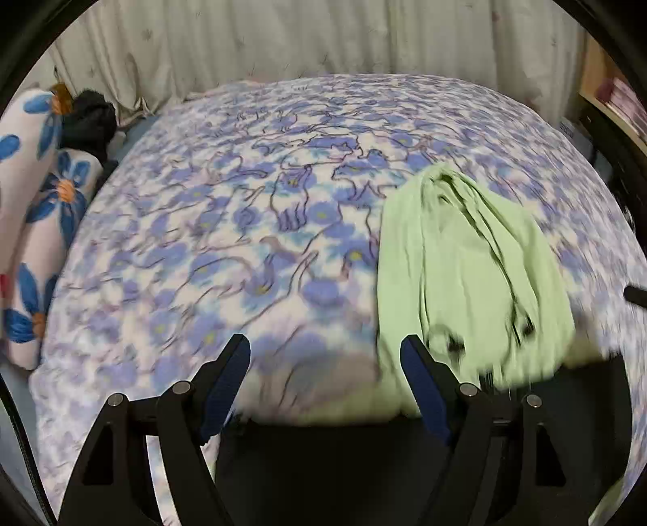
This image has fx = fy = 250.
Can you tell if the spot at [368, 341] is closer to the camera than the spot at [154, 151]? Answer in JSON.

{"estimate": true}

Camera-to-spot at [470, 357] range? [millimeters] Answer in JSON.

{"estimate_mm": 199}

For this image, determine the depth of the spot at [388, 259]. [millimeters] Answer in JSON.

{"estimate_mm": 241}

